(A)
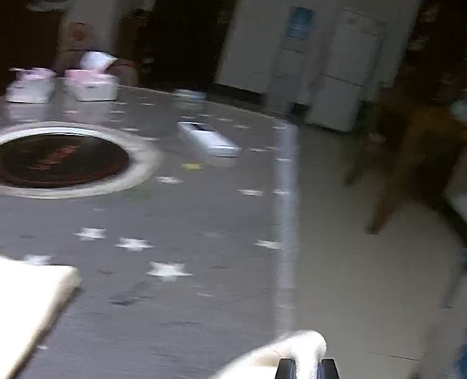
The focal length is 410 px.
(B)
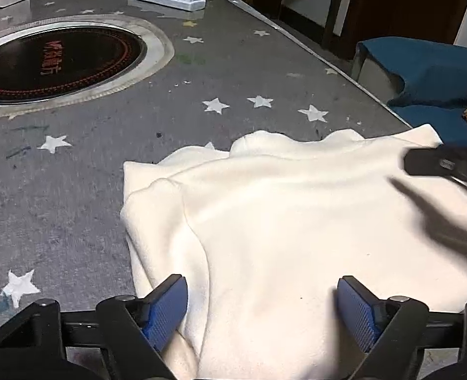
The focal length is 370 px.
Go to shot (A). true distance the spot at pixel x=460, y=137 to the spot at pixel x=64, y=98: 1.93 meters
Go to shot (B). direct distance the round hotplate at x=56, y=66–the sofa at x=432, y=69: 1.12 meters
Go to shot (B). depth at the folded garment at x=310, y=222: 0.20 meters
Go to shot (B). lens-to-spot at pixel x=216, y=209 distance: 0.19 meters
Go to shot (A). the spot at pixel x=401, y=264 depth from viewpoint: 1.94 meters
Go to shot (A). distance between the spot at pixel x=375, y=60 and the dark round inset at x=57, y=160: 4.53 meters
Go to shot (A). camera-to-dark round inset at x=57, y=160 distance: 0.56 meters
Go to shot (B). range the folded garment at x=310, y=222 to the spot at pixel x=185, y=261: 0.07 meters
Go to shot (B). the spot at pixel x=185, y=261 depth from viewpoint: 0.16 meters
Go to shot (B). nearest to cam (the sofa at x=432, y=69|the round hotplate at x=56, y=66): The round hotplate
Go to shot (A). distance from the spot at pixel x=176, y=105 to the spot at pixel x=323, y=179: 2.07 meters
